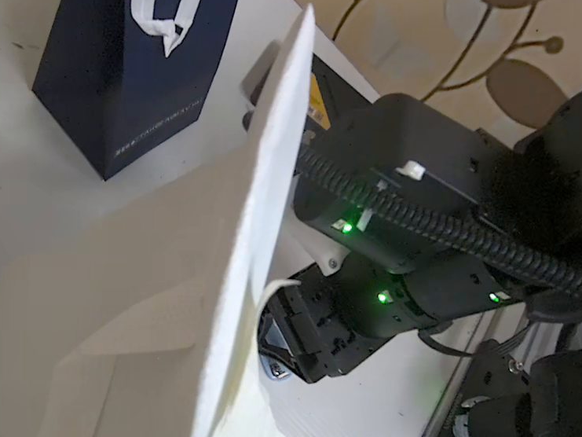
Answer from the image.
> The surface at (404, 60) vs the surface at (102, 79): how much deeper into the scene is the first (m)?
approx. 0.356 m
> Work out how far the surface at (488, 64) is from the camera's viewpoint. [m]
approx. 0.682 m
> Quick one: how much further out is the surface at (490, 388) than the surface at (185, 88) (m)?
approx. 0.115 m
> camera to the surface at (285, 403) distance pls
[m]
approx. 0.435 m
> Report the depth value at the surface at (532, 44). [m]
approx. 0.650 m
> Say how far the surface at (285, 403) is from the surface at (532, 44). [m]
approx. 0.455 m
